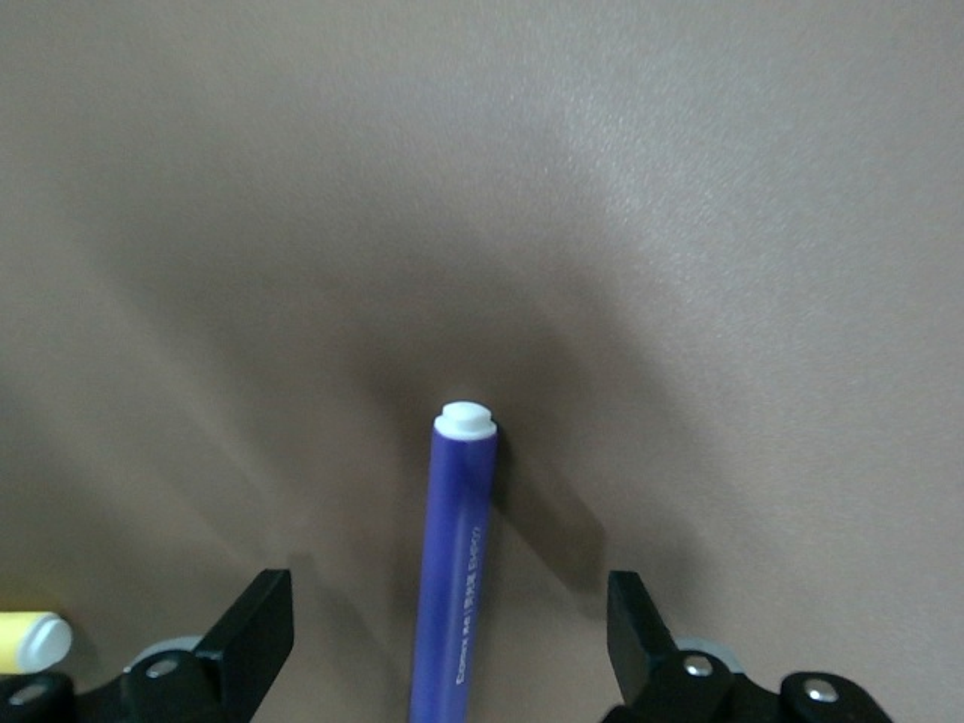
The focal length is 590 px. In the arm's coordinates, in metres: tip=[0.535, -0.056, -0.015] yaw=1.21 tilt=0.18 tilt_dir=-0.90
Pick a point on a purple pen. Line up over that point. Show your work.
Purple pen: at (463, 437)
Going straight down, the gripper lands at: (450, 588)
Offset right in the picture ≈ 0.008 m
Offset up in the picture ≈ 0.051 m
Picture right, in the arm's axes = (cos(yaw), sin(yaw)) = (cos(1.21), sin(1.21)) = (0.353, 0.936)
Picture up, in the arm's axes = (-sin(yaw), cos(yaw)) = (-0.936, 0.353)
Move = offset right · picture right + offset up · picture up = 0.008 · (0.353, 0.936) + 0.051 · (-0.936, 0.353) = (-0.045, 0.025) m
Target = tip + move = (0.535, -0.056) + (-0.045, 0.025) = (0.490, -0.031) m
Length of the move = √((-0.045)² + 0.025²) = 0.051 m
Lined up before moving (within 0.02 m)? 0.051 ≥ 0.02, so no
